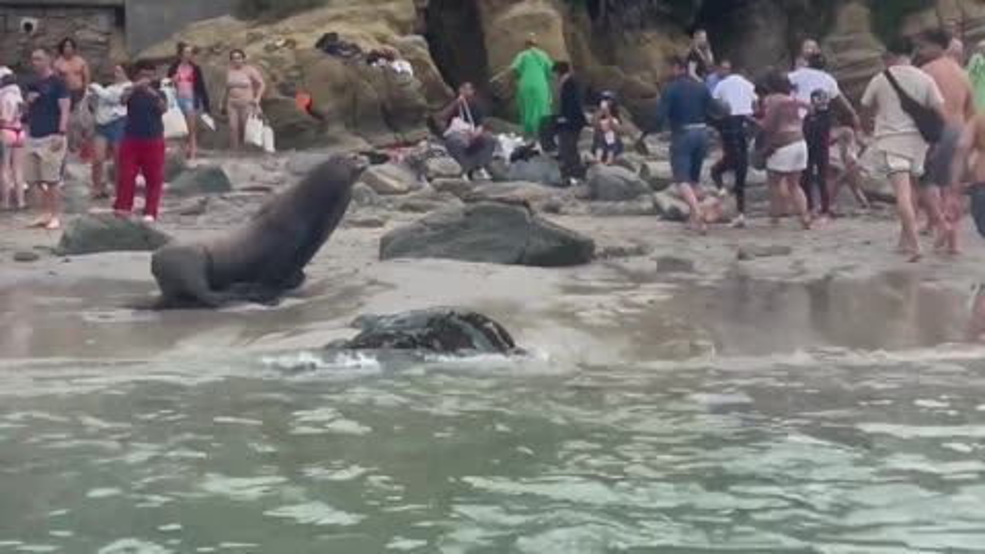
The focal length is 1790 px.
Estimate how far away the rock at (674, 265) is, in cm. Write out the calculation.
Endpoints: (656, 263), (693, 264)
Physical size ≈ 29.8 cm
Apparent size = √((693 - 656)² + (264 - 263)²) = 37 px
Depth = focal length × physical size / apparent size = 1790 × 29.8 / 37 = 1441.7 cm
